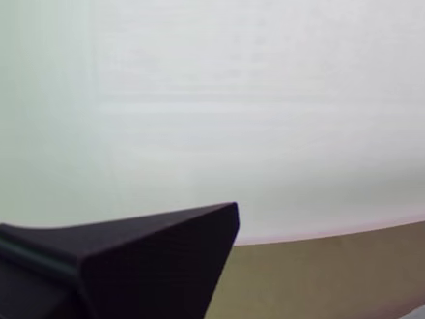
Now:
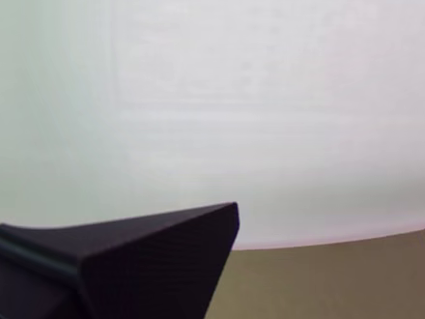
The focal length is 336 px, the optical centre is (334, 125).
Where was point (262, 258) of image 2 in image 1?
[254, 254]
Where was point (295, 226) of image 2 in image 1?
[287, 221]
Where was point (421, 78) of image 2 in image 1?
[413, 70]
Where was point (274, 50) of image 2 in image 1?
[263, 44]
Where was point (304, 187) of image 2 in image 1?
[296, 181]
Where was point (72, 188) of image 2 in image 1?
[63, 187]
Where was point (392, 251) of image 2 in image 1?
[386, 245]
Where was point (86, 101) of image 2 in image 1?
[73, 100]
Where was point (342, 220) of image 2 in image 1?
[334, 214]
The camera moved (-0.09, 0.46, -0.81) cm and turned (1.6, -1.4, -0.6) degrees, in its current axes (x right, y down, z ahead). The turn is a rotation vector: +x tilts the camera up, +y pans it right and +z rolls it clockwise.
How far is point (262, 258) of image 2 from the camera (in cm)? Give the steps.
In image 1: (254, 254)
Lens distortion: too large to triangulate
Estimated depth ≈ 54.2 cm
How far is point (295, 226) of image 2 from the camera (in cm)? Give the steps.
In image 1: (287, 221)
Lens distortion: small
Corrected for the turn = (287, 221) rotated by (-1.6, 1.4, 0.6) degrees = (294, 230)
Disparity in y = 230 − 226 = 4 px, too small to triangulate
Estimated depth ≈ 60.0 cm
